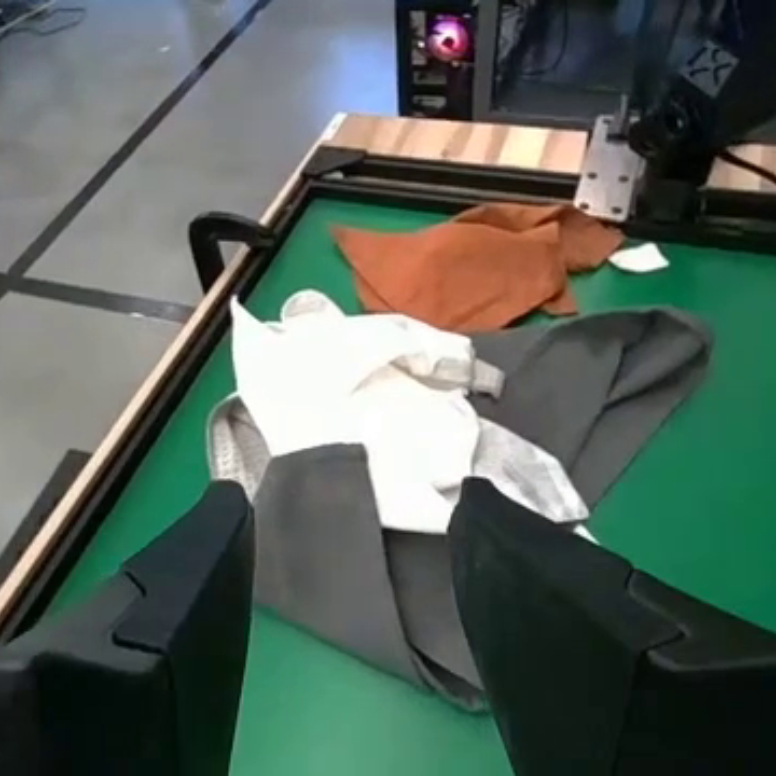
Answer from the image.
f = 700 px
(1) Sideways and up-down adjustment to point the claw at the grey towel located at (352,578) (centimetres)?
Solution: 3.2 right, 20.9 down
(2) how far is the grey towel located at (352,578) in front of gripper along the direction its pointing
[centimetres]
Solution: 28.4
